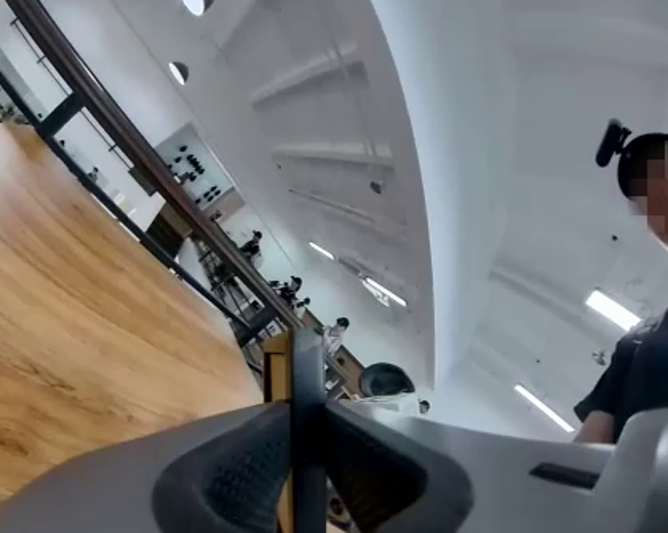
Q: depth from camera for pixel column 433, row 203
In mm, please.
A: 1676 mm.
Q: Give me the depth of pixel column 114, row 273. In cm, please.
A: 39.5 cm.
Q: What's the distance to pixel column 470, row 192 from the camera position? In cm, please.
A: 197.5 cm.
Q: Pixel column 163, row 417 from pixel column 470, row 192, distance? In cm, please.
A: 240.6 cm.
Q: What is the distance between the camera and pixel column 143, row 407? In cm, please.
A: 23.6 cm.
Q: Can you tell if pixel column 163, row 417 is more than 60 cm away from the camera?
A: No.
